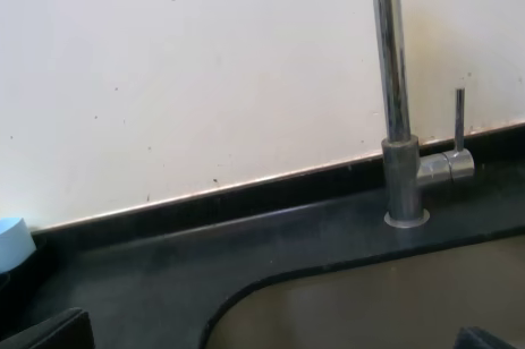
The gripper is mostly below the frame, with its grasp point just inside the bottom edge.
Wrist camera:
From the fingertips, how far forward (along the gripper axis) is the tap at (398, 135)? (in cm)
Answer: 32 cm
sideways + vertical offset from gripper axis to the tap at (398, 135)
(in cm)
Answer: Right by 13 cm / down by 4 cm
